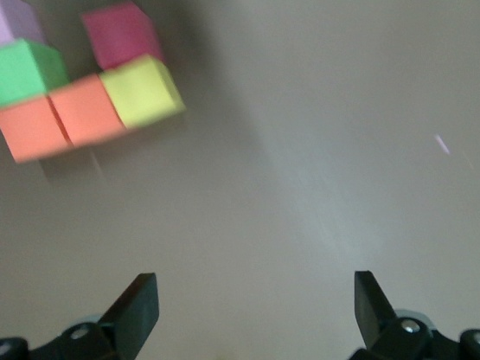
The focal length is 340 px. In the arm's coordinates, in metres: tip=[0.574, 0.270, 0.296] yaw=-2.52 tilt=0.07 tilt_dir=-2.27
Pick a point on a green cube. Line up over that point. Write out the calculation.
Green cube: at (31, 66)
Going straight down, the gripper lands at: (254, 175)
Offset right in the picture ≈ -0.244 m
Offset up in the picture ≈ 0.139 m
Picture right, in the arm's axes = (cos(yaw), sin(yaw)) = (cos(-2.52), sin(-2.52)) = (-0.813, -0.582)
Picture up, in the arm's axes = (-sin(yaw), cos(yaw)) = (0.582, -0.813)
Move = offset right × picture right + offset up × picture up = -0.244 × (-0.813, -0.582) + 0.139 × (0.582, -0.813) = (0.279, 0.029) m
Target = tip + move = (0.574, 0.270) + (0.279, 0.029) = (0.853, 0.299) m
Length of the move = √(0.279² + 0.029²) = 0.281 m
Lined up to begin with (within 0.02 m)? 0.281 ≥ 0.02, so no
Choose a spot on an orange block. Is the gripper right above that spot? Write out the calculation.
Orange block: at (83, 105)
Going straight down, the gripper lands at: (254, 175)
Offset right in the picture ≈ -0.189 m
Offset up in the picture ≈ 0.096 m
Picture right, in the arm's axes = (cos(yaw), sin(yaw)) = (cos(-2.52), sin(-2.52)) = (-0.813, -0.582)
Picture up, in the arm's axes = (-sin(yaw), cos(yaw)) = (0.582, -0.813)
Move = offset right × picture right + offset up × picture up = -0.189 × (-0.813, -0.582) + 0.096 × (0.582, -0.813) = (0.210, 0.032) m
Target = tip + move = (0.574, 0.270) + (0.210, 0.032) = (0.784, 0.302) m
Length of the move = √(0.210² + 0.032²) = 0.212 m
Lined up (within 0.02 m)? 0.212 ≥ 0.02, so no
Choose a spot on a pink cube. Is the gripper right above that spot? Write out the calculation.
Pink cube: at (122, 31)
Going straight down, the gripper lands at: (254, 175)
Offset right in the picture ≈ -0.145 m
Offset up in the picture ≈ 0.177 m
Picture right, in the arm's axes = (cos(yaw), sin(yaw)) = (cos(-2.52), sin(-2.52)) = (-0.813, -0.582)
Picture up, in the arm's axes = (-sin(yaw), cos(yaw)) = (0.582, -0.813)
Move = offset right × picture right + offset up × picture up = -0.145 × (-0.813, -0.582) + 0.177 × (0.582, -0.813) = (0.221, -0.060) m
Target = tip + move = (0.574, 0.270) + (0.221, -0.060) = (0.795, 0.210) m
Length of the move = √(0.221² + (-0.060)²) = 0.229 m
Lined up (within 0.02 m)? 0.229 ≥ 0.02, so no
